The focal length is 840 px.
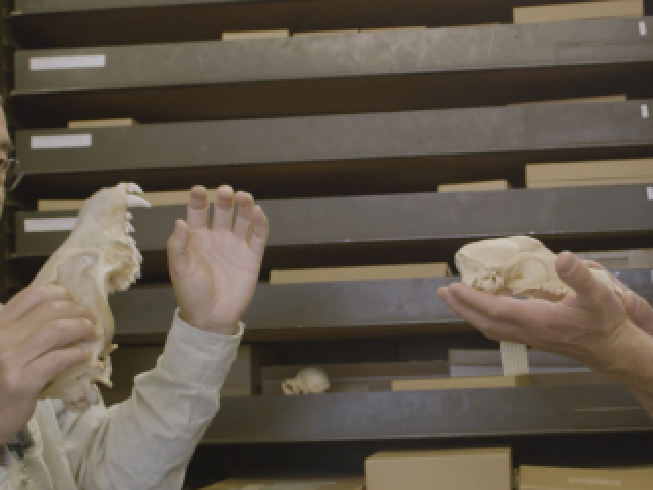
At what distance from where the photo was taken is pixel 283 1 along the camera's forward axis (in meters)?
2.39

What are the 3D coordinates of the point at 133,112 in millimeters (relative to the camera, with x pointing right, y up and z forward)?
(-572, 396, 2682)

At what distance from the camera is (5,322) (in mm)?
1344

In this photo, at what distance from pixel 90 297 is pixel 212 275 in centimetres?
34

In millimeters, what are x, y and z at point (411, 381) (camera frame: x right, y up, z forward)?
(225, -358, 2189)

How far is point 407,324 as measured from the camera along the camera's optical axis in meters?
2.22

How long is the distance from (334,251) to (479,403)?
625 mm

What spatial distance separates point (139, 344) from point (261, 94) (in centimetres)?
84

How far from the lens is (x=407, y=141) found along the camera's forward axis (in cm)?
225

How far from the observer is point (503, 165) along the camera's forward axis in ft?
7.86

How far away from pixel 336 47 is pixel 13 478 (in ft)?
4.35

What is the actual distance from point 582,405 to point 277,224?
921 millimetres

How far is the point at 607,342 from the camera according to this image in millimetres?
1235

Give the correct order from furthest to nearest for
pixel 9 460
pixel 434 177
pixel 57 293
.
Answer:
pixel 434 177 → pixel 9 460 → pixel 57 293

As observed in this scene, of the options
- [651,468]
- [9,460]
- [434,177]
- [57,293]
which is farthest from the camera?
[434,177]

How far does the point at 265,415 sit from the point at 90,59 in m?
1.09

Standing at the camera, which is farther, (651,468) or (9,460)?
(651,468)

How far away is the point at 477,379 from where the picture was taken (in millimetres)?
2157

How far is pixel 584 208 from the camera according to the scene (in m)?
2.12

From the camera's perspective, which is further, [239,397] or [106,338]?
[239,397]

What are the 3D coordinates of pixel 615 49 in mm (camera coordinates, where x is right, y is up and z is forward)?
(762, 518, 2176)

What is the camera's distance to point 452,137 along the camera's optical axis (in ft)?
7.32

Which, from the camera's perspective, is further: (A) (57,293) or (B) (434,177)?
(B) (434,177)
